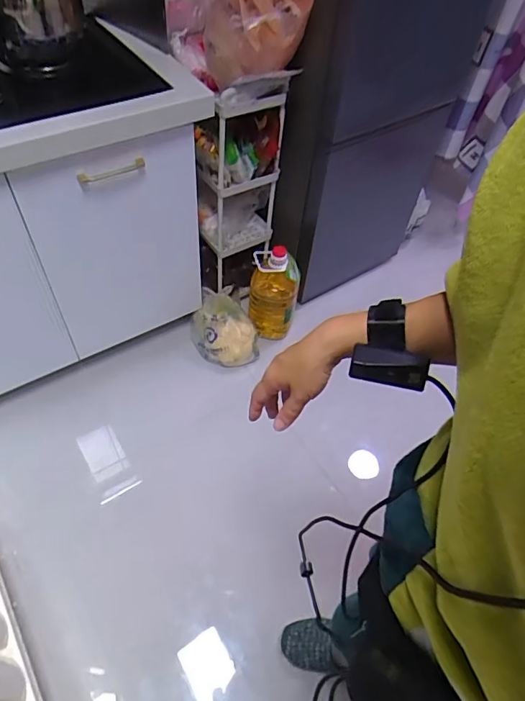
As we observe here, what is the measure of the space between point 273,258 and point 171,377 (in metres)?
0.495

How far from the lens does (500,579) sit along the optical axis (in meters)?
0.281

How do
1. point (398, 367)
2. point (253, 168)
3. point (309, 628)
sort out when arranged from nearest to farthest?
point (398, 367) < point (309, 628) < point (253, 168)

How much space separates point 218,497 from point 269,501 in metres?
0.158

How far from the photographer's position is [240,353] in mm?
1524

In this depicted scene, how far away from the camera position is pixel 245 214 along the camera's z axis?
5.138ft

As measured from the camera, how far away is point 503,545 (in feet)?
0.899

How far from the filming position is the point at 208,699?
2284mm

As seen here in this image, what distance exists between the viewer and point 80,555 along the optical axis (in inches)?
57.43

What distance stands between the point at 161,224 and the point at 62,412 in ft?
2.100

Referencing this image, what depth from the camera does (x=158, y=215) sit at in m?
1.315

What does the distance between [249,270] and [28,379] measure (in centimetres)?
78.6

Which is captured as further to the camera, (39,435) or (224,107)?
(39,435)

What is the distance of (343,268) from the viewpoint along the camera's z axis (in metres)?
1.749

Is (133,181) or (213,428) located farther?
(213,428)

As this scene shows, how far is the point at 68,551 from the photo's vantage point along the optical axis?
145.1 cm

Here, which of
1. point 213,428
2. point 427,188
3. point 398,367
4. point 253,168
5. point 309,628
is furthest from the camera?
point 427,188

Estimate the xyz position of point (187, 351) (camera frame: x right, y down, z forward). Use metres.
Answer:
(-0.243, 0.003, 1.566)

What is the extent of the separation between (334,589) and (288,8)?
1324mm

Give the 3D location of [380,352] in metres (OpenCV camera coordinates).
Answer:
(0.109, 0.002, 0.447)

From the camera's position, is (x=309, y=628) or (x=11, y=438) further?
(x=11, y=438)

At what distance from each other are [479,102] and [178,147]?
1.060 meters

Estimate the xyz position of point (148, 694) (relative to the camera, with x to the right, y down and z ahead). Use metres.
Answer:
(-0.247, 0.745, 1.051)
